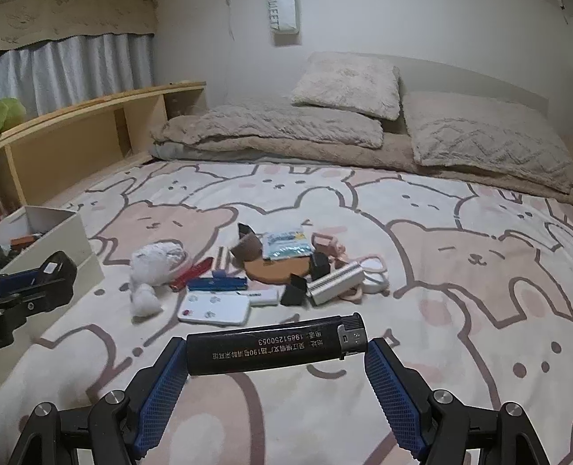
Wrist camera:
Camera-to-leftover clutter at (x=258, y=266) range? No need to be exact. Write numbers in words.

thirty-six centimetres

Depth reading at the black lighter at (x=271, y=343)? No need to be exact. Write numbers in words.

eleven centimetres

Pick the nearer of point (x=151, y=335) and point (x=379, y=78).

point (x=151, y=335)

depth of point (x=495, y=376)
No need to be exact. Write numbers in words.

eighteen centimetres

